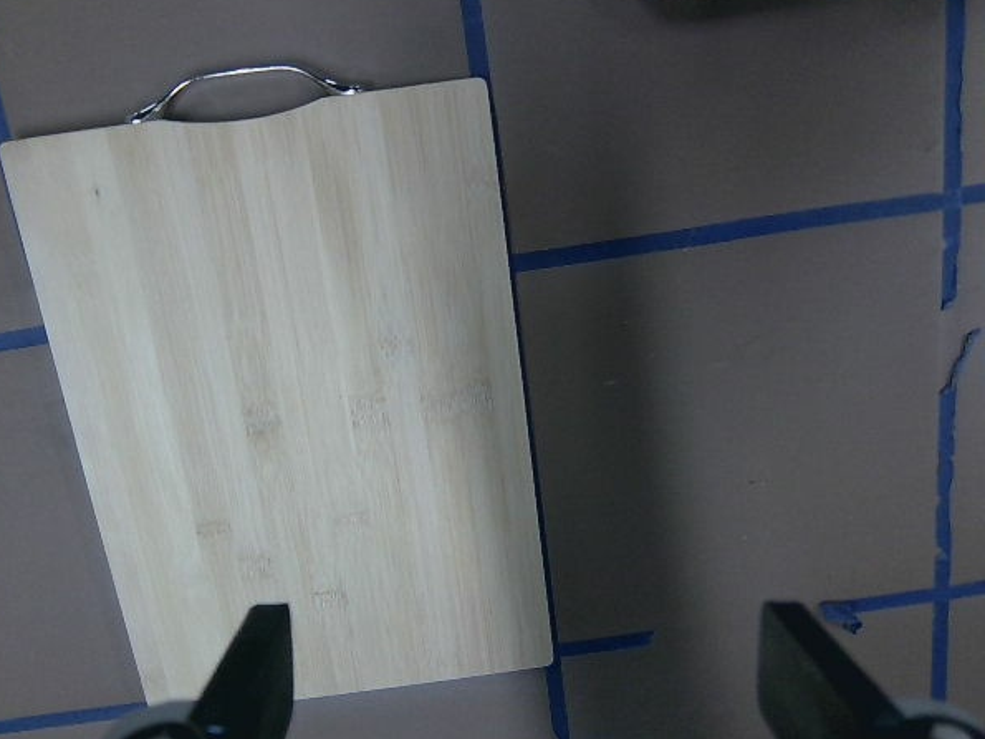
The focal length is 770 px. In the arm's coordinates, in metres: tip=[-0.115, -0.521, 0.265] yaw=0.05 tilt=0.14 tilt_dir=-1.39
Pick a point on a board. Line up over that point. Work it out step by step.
Board: at (277, 305)
Spot straight below the gripper: (474, 344)
Offset right in the picture ~ -0.102 m
Offset up in the picture ~ 0.023 m
Picture right, in the arm's axes = (cos(yaw), sin(yaw)) = (cos(0.05), sin(0.05)) = (0.999, 0.050)
Picture up, in the arm's axes = (-sin(yaw), cos(yaw)) = (-0.050, 0.999)
Move = offset right * picture right + offset up * picture up = -0.102 * (0.999, 0.050) + 0.023 * (-0.050, 0.999) = (-0.103, 0.018) m
New position = tip + move = (-0.115, -0.521) + (-0.103, 0.018) = (-0.218, -0.503) m
Length of the move = sqrt((-0.103)**2 + 0.018**2) = 0.105 m
Lined up before moving (within 0.02 m)? 0.105 >= 0.02, so no
